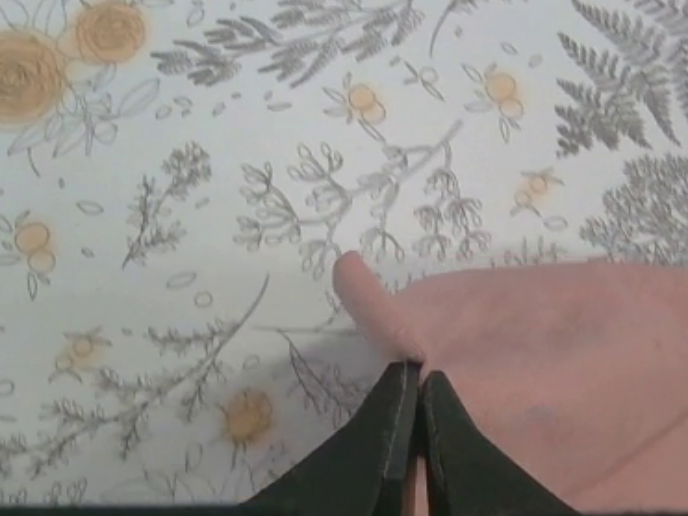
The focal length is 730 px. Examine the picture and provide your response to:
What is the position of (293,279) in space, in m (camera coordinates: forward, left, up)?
(0.286, 0.019, -0.009)

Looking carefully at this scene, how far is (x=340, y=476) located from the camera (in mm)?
88

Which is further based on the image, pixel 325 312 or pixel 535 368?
pixel 325 312

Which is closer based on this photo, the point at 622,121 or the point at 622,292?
the point at 622,292

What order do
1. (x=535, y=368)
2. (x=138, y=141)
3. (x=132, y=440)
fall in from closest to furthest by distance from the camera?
(x=535, y=368) → (x=132, y=440) → (x=138, y=141)

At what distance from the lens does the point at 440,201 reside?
0.954 ft

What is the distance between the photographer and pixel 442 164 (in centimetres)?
29.4

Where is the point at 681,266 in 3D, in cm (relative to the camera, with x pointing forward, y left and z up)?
(27.7, -13.4, -0.3)

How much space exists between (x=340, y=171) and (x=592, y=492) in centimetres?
15.7

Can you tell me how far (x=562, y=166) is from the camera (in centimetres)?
29.3

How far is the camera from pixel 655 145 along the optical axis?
0.294 meters

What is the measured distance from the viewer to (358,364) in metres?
0.279

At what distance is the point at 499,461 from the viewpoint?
3.61 inches

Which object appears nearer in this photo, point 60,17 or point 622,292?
point 622,292

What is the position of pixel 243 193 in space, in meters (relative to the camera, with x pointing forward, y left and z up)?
(0.293, 0.038, 0.025)

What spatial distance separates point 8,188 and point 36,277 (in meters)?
0.037

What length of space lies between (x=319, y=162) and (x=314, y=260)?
1.56 inches

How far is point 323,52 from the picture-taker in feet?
0.993

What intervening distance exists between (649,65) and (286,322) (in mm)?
186

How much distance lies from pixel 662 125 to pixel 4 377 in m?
0.278

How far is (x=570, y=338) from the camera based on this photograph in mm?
260

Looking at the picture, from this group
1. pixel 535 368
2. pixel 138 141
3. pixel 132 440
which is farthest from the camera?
pixel 138 141

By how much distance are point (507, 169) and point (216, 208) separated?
11.7cm
